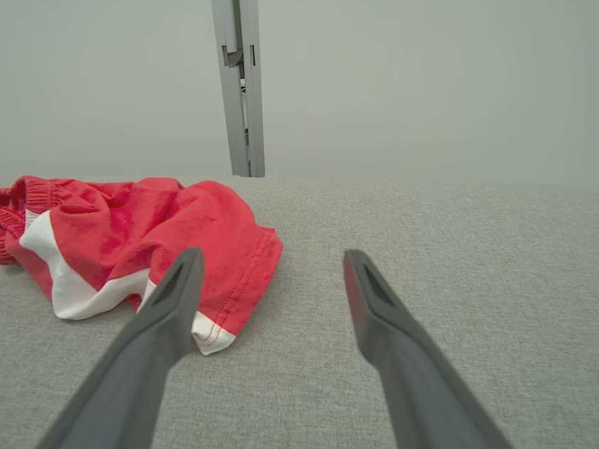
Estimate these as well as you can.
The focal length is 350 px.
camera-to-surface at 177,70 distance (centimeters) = 68
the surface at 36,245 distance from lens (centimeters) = 23
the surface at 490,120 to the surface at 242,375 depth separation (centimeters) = 49
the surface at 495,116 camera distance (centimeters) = 70
